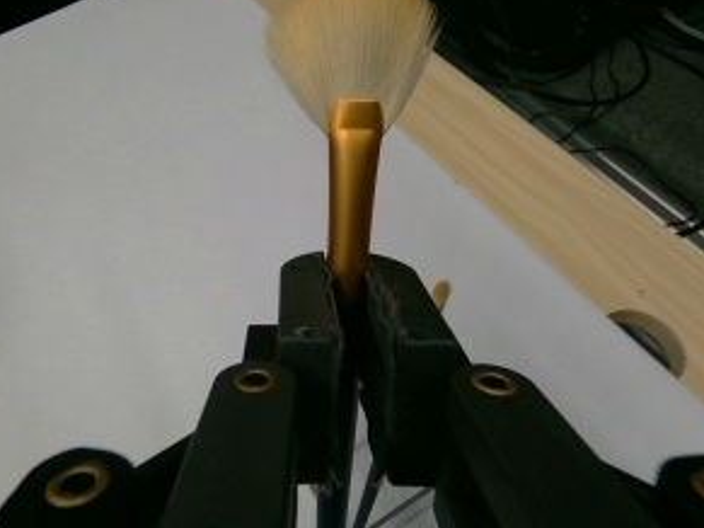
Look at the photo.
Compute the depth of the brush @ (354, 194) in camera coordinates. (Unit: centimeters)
9 centimeters
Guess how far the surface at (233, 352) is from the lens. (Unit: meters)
0.31 meters
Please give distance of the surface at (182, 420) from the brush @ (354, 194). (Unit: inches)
9 inches
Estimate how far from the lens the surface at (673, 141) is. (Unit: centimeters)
137 centimeters
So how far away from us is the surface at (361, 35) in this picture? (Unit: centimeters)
9 centimeters
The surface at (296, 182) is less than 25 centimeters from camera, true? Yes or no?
No
